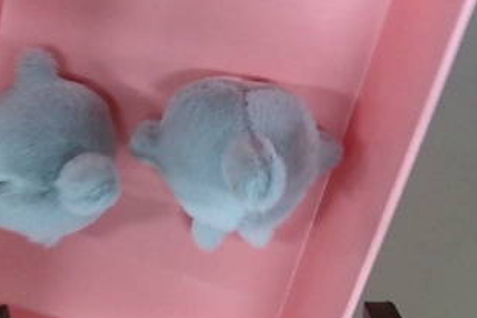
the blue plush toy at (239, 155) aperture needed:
8.4 cm
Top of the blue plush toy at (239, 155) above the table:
9.9 cm
